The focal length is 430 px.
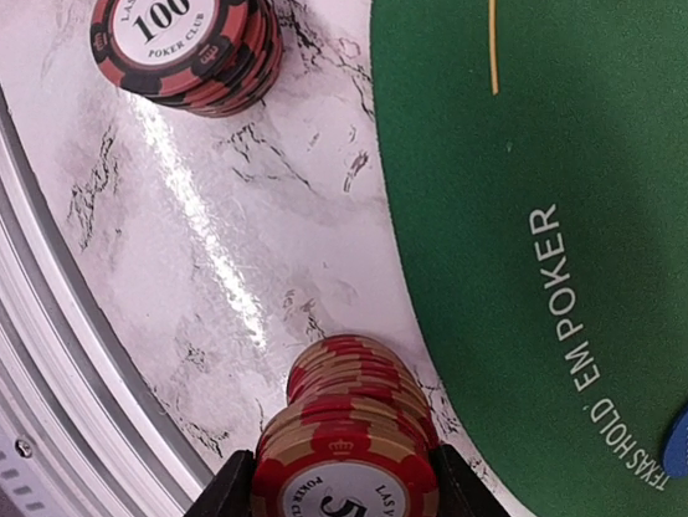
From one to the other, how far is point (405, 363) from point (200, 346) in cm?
6.8

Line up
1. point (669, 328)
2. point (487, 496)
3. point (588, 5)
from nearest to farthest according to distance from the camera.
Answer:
point (487, 496), point (588, 5), point (669, 328)

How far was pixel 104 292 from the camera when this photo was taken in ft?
0.429

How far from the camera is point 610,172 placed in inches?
4.81

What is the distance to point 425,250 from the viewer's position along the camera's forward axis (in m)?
0.127

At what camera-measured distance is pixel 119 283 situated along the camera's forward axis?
5.13 inches

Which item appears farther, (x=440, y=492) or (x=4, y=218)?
(x=4, y=218)

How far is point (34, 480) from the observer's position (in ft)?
0.494

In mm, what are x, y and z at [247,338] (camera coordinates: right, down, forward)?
(-31, 26, 134)

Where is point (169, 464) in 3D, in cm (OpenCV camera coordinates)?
(-6.8, 8.1, 14.5)

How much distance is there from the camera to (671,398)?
5.50 inches

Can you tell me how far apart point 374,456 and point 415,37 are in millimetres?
111

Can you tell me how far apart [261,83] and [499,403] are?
12.7 cm

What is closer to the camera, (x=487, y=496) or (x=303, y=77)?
(x=487, y=496)

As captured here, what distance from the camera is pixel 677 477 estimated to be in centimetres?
14.6

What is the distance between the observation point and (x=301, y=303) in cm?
13.2

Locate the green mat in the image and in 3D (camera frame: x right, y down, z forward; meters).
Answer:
[573, 146], at (0.074, -0.036, 0.121)

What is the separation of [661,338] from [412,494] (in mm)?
125
